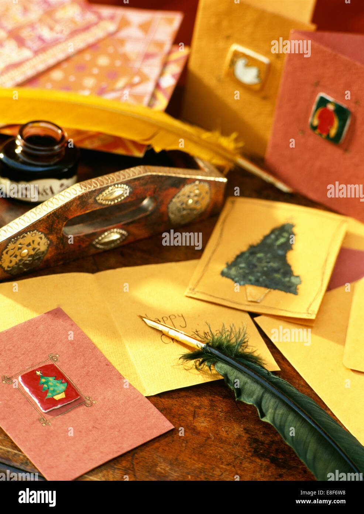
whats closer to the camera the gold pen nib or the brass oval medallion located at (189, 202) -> The gold pen nib
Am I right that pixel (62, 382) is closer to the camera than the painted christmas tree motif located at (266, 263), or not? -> Yes
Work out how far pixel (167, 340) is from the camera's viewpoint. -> 49.6 cm
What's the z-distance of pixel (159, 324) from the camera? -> 49.7 cm
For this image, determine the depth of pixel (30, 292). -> 50.7 cm
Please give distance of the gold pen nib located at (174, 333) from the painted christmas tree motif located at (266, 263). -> 10.1 cm
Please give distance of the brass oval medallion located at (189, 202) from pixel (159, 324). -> 11.1 cm
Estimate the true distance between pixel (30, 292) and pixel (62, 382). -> 7.2 cm
